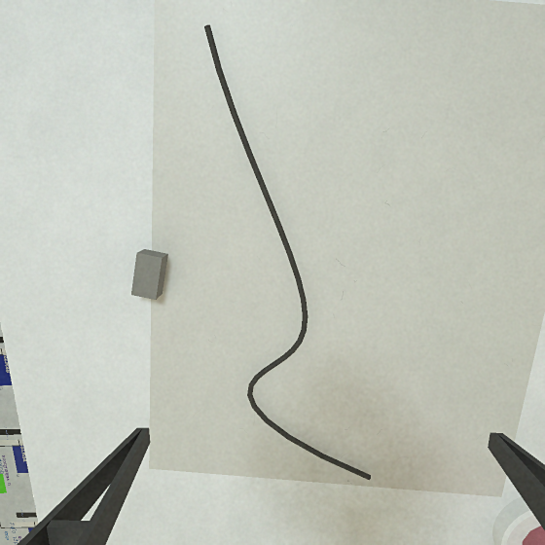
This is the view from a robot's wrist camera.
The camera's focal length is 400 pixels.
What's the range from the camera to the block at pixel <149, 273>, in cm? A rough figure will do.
Approximately 35 centimetres.
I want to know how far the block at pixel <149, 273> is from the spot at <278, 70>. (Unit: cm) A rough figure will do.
Just about 20 centimetres.
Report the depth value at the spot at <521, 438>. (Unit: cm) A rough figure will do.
About 40 centimetres from the camera.
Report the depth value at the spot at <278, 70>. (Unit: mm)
That's 333 millimetres.
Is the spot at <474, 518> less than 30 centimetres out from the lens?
No.
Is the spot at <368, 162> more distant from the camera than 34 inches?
No.
